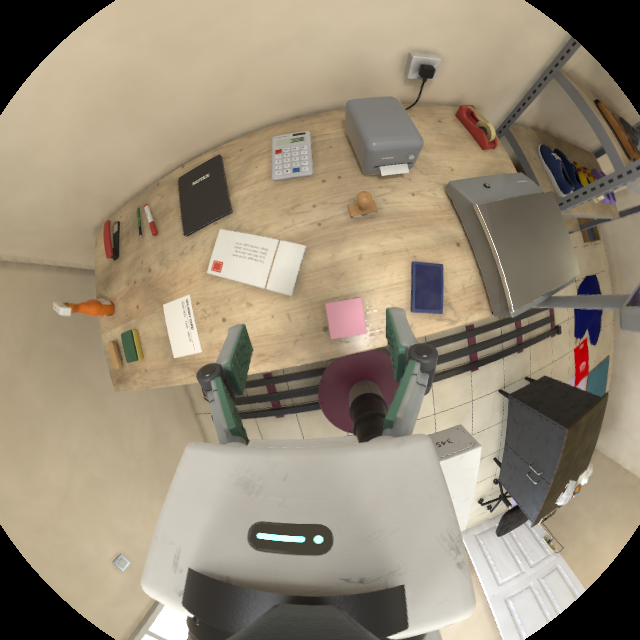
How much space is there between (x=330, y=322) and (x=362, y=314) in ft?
0.22

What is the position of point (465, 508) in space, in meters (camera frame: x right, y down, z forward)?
(0.322, 0.417, 0.309)

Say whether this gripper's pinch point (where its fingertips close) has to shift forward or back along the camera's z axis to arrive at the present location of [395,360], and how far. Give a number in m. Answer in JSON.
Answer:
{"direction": "back", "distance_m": 0.039}

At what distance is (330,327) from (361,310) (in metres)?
0.07

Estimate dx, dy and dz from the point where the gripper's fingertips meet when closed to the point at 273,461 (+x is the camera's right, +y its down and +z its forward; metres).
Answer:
(-0.010, 0.028, -0.105)

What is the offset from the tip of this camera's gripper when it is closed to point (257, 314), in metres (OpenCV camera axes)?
(-0.137, -0.023, 0.342)

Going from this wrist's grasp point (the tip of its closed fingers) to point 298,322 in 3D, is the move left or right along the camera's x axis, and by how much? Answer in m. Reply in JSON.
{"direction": "left", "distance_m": 0.043}

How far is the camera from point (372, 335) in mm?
476

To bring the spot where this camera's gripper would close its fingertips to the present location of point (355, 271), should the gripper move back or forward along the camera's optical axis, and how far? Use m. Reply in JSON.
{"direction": "forward", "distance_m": 0.315}

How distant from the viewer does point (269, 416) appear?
4.527 ft

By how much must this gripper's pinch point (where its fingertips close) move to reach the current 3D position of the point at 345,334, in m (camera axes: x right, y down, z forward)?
(0.056, 0.020, 0.314)

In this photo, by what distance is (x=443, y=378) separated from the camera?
49.32 inches

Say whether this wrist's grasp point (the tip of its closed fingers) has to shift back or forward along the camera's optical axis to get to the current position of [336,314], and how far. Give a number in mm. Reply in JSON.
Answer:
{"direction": "forward", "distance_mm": 314}

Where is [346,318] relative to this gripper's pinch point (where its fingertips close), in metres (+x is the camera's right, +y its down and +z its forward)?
(0.057, -0.014, 0.312)

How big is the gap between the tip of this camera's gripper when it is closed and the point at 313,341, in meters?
0.33

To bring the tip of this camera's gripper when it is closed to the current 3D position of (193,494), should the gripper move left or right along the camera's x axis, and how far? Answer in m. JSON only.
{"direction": "left", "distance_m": 0.031}

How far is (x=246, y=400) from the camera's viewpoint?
140.3 centimetres

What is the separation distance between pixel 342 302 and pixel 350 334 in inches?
2.69

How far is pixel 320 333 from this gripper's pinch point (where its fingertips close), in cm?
33.0

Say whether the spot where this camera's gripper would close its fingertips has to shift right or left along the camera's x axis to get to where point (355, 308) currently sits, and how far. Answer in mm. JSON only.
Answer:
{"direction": "right", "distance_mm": 76}
